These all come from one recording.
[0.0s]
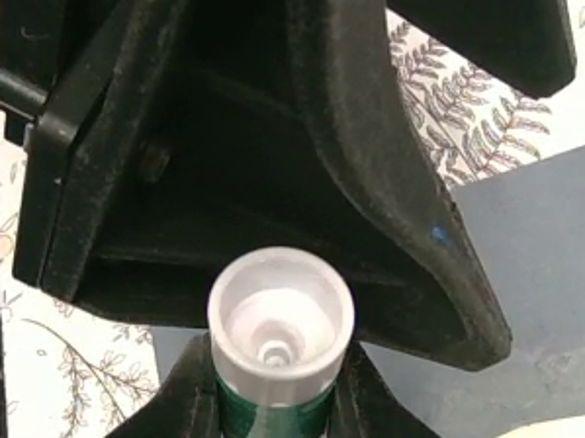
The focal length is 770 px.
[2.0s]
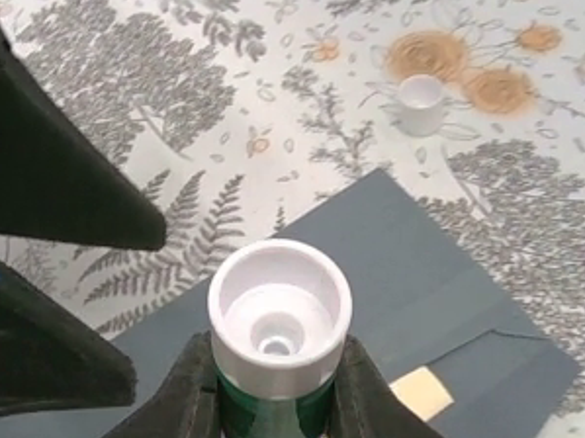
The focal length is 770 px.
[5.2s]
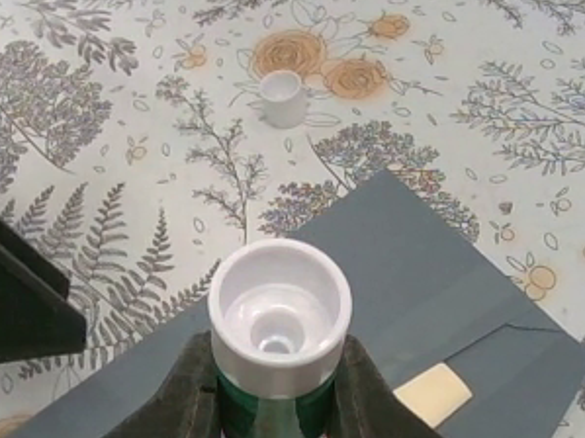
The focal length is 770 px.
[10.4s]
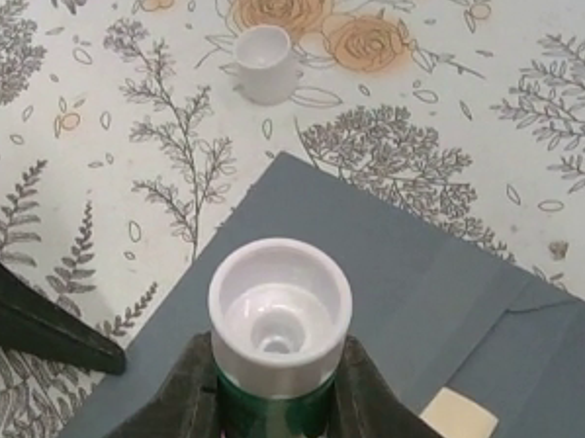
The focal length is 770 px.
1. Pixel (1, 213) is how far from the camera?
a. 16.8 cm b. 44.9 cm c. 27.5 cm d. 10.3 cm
c.
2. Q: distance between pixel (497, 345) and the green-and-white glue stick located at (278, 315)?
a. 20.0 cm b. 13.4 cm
b.
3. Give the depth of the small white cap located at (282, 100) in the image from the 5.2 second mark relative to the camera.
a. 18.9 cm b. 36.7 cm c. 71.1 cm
b.
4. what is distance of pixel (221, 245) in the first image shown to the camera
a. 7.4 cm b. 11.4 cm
b.
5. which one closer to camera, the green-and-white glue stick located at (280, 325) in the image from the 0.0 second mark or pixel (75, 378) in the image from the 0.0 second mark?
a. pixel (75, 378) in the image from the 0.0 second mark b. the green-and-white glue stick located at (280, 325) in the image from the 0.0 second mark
b.
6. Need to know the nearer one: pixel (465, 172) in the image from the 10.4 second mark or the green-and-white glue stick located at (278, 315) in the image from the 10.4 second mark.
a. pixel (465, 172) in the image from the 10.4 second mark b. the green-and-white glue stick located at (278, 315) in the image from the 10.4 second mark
b.
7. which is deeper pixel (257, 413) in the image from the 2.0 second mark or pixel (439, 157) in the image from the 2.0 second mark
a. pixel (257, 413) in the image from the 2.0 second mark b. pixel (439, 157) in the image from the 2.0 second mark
b.
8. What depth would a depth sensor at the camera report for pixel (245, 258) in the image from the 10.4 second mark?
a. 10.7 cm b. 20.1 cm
a.
